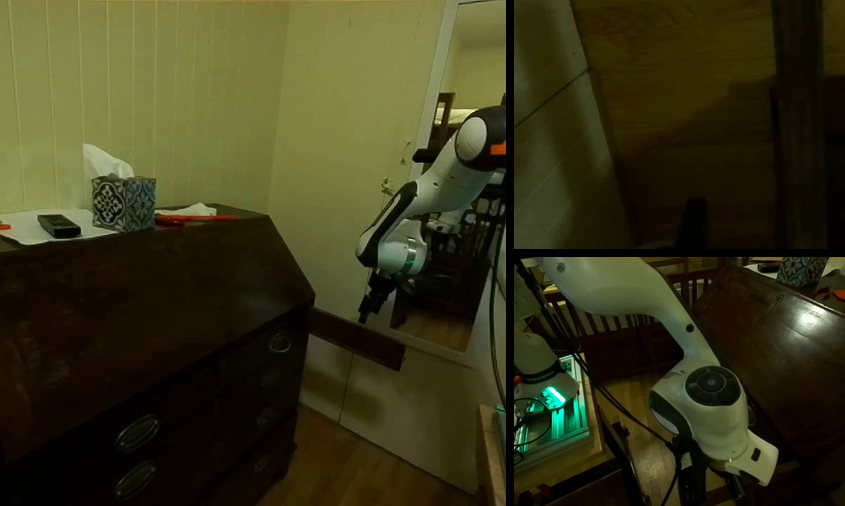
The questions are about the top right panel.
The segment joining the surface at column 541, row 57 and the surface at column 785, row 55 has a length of 78 centimetres.
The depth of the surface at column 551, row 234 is 86 centimetres.
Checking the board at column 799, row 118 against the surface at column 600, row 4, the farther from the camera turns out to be the surface at column 600, row 4.
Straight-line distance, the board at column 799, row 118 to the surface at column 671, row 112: 89 centimetres.
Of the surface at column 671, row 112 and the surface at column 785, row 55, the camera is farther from the surface at column 671, row 112.
